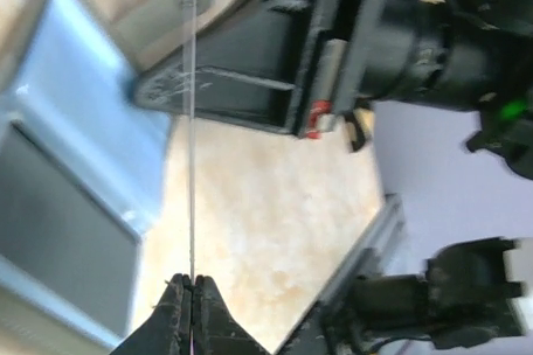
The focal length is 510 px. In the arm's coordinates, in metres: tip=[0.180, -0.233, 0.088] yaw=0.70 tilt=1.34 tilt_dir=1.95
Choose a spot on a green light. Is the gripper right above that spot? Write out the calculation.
Green light: pixel (513, 110)
Going straight down, the gripper lands at: (54, 304)
Offset right in the image ≈ 0.176 m
Offset up in the image ≈ 0.114 m
Image right, in the arm's axes = (cos(yaw), sin(yaw)) = (cos(0.70), sin(0.70)) = (0.765, 0.644)
Image up, in the arm's axes = (-sin(yaw), cos(yaw)) = (-0.644, 0.765)
Move = offset right × image right + offset up × image up = 0.176 × (0.765, 0.644) + 0.114 × (-0.644, 0.765) = (0.061, 0.201) m
Goal = tip + move = (0.180, -0.233) + (0.061, 0.201) = (0.241, -0.032) m
Distance to move = √(0.061² + 0.201²) = 0.210 m
Lined up (within 0.02 m)? 0.210 ≥ 0.02, so no
